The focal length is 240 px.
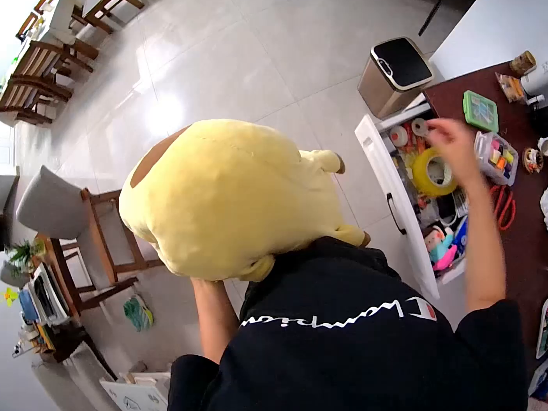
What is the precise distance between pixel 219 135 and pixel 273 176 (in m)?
0.107

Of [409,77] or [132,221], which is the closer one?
[132,221]

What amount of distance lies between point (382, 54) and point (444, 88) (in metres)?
0.497

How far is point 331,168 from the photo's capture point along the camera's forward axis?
0.695 m

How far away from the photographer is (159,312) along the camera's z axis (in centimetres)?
156.4

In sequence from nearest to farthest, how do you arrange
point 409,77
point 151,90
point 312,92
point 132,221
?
point 132,221 → point 409,77 → point 312,92 → point 151,90

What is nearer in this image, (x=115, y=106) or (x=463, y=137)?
(x=463, y=137)

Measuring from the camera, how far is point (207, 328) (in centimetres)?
35.6

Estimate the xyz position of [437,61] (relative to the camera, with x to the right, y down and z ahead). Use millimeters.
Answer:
(721, -645, 738)

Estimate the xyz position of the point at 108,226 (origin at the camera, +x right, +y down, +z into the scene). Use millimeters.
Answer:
(-736, 94, 876)

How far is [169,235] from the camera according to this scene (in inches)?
12.30

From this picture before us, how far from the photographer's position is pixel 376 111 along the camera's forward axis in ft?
3.747

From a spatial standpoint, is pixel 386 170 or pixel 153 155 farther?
pixel 386 170

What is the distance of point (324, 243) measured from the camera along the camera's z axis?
1.610 feet

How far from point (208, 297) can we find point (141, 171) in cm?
24.0

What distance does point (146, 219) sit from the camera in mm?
322

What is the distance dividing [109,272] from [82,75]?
6.811ft

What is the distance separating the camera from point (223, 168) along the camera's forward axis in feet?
1.080

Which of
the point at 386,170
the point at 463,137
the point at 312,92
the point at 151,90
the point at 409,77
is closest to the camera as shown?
the point at 463,137

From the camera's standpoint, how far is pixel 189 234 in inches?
12.32

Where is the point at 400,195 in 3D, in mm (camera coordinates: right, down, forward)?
(287, -23, 495)

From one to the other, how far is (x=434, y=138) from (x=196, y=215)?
15.23 inches

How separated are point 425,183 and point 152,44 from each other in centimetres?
215.4
